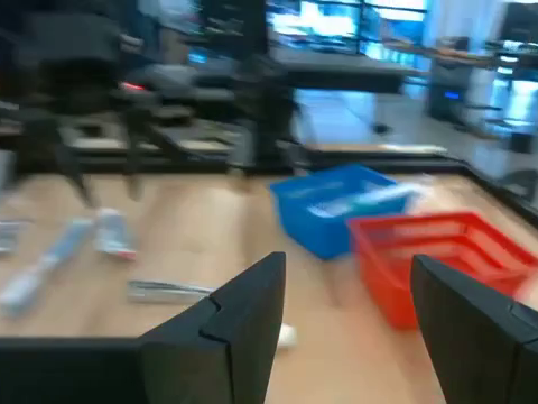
* **distance from fingertips to the red basket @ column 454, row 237:** 0.333 m
